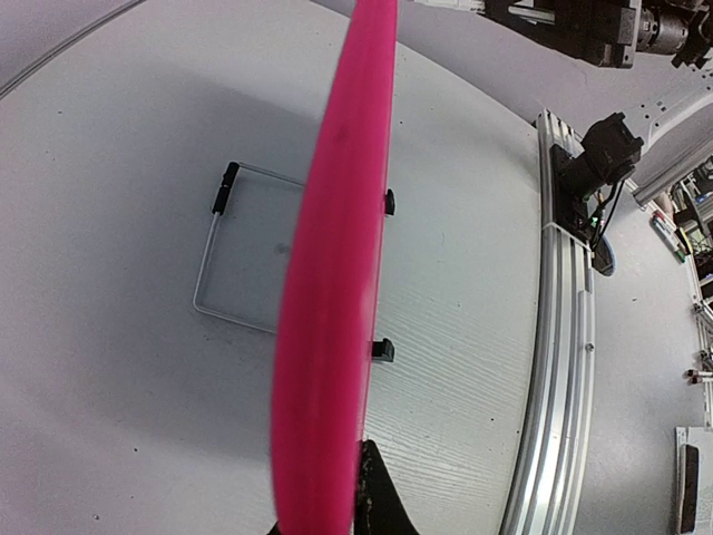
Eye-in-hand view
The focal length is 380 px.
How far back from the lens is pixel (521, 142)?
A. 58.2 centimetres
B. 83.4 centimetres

A.

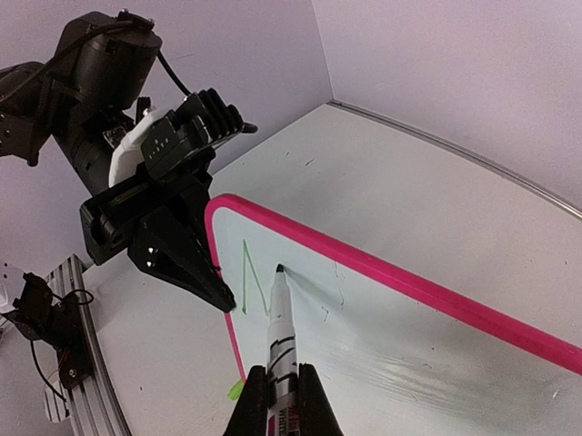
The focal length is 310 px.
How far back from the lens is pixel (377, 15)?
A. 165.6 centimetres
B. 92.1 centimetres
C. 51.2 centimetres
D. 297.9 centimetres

C.

